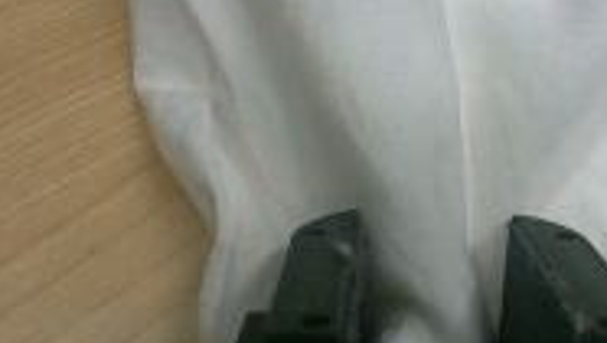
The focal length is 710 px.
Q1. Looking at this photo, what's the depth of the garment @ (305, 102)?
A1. Around 11.6 cm

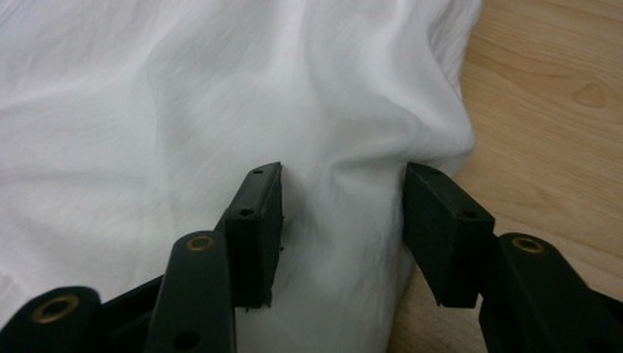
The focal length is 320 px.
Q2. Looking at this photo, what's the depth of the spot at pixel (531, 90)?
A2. Around 13.8 cm

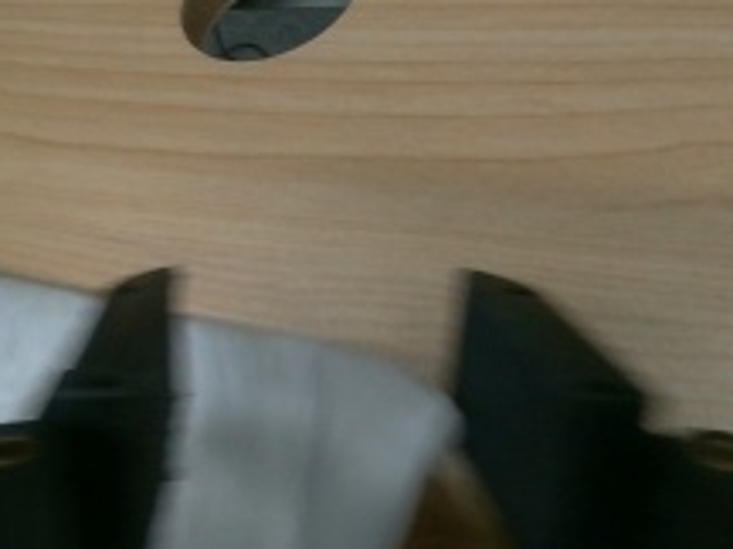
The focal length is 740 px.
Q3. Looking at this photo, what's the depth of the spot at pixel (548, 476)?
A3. Around 7.9 cm

